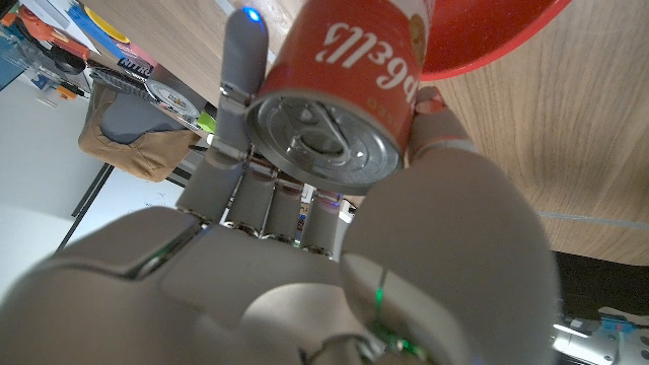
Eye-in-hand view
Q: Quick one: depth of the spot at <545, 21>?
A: 131 mm
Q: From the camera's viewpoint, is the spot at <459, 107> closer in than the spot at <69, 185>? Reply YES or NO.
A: YES
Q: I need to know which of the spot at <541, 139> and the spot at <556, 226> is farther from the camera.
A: the spot at <556, 226>
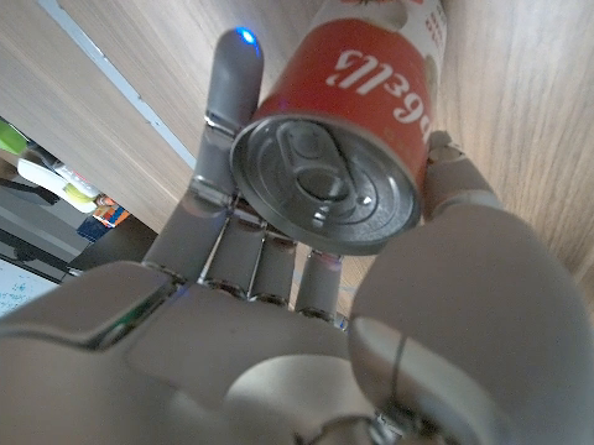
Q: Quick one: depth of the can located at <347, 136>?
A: 74 mm
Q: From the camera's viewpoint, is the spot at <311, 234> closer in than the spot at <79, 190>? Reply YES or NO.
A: YES
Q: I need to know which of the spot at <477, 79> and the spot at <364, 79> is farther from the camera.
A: the spot at <477, 79>
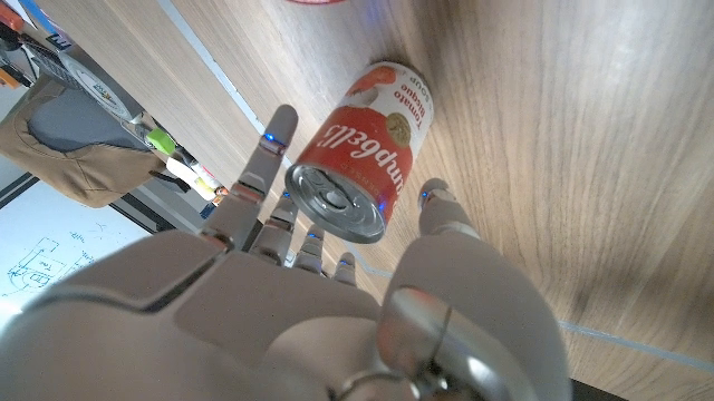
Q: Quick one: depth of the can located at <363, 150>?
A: 131 mm
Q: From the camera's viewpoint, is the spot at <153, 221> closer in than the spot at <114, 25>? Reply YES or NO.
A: NO
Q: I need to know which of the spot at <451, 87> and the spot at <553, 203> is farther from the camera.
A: the spot at <553, 203>
